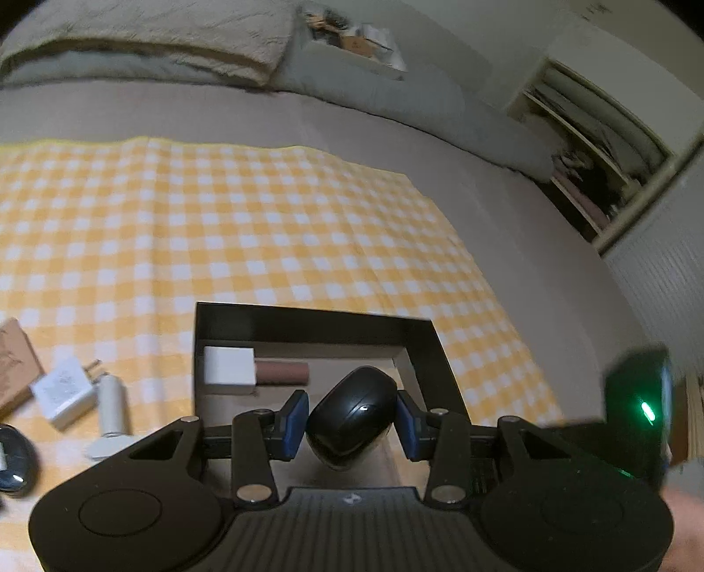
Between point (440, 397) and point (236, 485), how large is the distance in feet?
0.732

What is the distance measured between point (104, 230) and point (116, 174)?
0.102 metres

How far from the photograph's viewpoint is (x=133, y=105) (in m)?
0.399

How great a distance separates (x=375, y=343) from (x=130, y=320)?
0.708 feet

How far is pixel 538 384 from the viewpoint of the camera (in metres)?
0.415

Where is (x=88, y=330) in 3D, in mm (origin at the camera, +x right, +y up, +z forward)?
(-212, -11, 203)

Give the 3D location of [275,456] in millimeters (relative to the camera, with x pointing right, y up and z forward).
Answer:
(-23, -43, 93)

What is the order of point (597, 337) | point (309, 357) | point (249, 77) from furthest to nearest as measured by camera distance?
1. point (597, 337)
2. point (249, 77)
3. point (309, 357)

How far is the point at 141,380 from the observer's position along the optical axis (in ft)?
0.677

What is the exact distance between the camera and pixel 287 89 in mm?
658

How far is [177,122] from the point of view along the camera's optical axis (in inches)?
16.45

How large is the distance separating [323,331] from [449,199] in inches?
20.32

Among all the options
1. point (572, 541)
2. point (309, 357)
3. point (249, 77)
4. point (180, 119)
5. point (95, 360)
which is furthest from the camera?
point (249, 77)

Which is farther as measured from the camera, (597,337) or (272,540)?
(597,337)

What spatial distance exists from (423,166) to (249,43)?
0.489 metres

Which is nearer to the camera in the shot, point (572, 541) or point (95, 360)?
point (572, 541)

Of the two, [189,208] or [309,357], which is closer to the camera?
[309,357]

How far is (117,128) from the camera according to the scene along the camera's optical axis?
0.350m

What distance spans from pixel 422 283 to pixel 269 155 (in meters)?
0.297

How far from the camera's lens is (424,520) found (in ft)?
0.167

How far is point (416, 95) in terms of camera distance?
0.802m

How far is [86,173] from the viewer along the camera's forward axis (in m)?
0.279

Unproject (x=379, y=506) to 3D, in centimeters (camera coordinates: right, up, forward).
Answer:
(0.5, -3.6, 5.6)
